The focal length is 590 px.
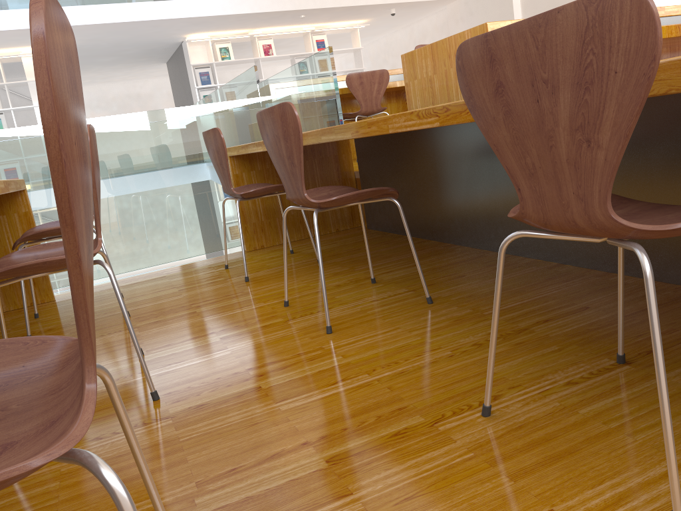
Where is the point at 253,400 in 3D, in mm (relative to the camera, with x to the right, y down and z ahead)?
(-207, 342, 1393)

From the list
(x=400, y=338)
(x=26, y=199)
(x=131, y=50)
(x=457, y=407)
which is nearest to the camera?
(x=457, y=407)

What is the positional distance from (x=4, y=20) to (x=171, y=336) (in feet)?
21.2

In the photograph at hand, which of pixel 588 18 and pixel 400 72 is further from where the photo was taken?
pixel 400 72

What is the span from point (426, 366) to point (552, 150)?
714 mm

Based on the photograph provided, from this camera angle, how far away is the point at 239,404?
1383mm

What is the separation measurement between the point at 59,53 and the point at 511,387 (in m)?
1.11

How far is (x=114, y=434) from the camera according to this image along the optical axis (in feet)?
4.35

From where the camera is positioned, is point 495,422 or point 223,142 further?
point 223,142

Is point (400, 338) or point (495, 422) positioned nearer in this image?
point (495, 422)

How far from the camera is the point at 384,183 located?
3246 millimetres

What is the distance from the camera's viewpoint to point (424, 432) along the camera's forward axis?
44.4 inches

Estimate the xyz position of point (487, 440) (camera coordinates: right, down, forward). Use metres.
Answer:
(0.27, 0.33, 1.06)

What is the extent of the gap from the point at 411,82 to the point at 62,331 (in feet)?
6.98

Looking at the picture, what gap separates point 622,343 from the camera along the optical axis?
1260mm

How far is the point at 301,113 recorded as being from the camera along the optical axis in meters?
3.57

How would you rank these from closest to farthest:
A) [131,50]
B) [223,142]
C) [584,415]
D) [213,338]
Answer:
[584,415] → [213,338] → [223,142] → [131,50]

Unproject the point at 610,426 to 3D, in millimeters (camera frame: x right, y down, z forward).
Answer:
(478, 303, 1045)

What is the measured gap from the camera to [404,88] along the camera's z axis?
5345 mm

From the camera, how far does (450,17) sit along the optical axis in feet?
30.9

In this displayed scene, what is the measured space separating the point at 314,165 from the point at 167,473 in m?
2.61

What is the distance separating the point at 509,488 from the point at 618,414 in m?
0.30

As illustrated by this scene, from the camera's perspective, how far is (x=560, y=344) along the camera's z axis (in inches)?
56.4
